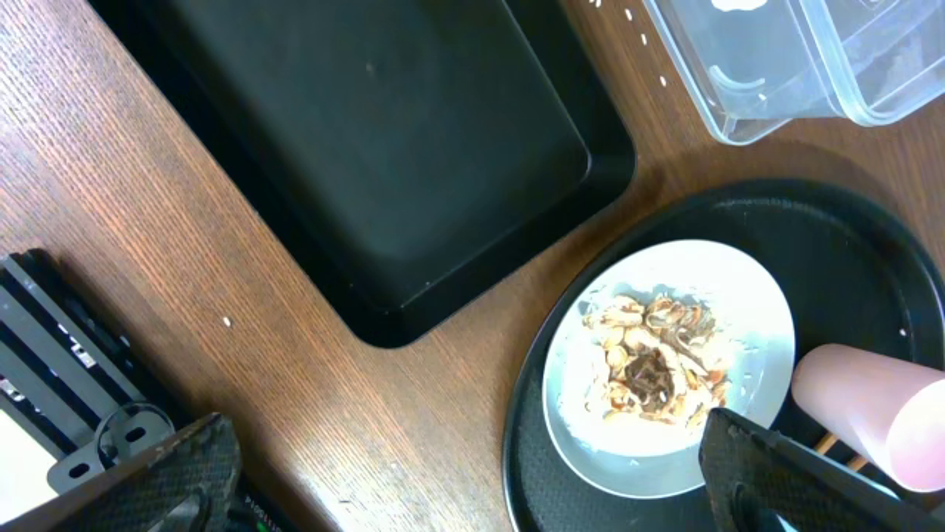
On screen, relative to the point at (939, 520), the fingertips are higher.
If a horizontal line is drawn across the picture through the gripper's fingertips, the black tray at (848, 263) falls above it.
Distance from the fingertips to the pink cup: 33 centimeters.
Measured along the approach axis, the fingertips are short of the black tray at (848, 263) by 25 centimeters.
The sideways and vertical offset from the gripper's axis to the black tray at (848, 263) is 28 centimeters right and 8 centimeters down.
